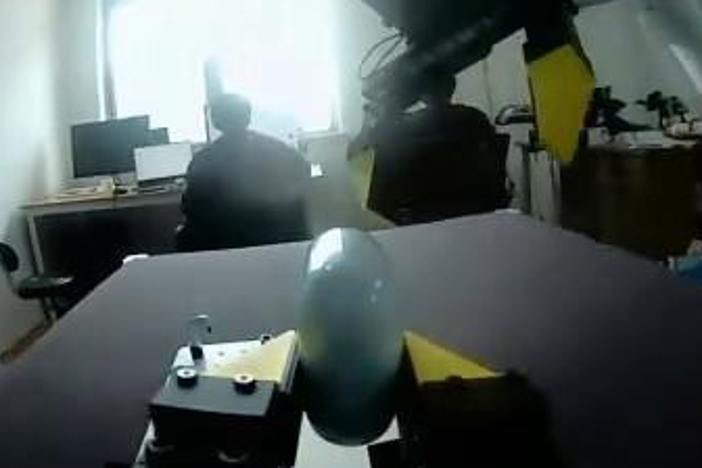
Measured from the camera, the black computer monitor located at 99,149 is 2.294 m away.
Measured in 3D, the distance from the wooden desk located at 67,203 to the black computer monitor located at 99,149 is 0.542 m.
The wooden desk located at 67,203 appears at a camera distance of 1.842 m.
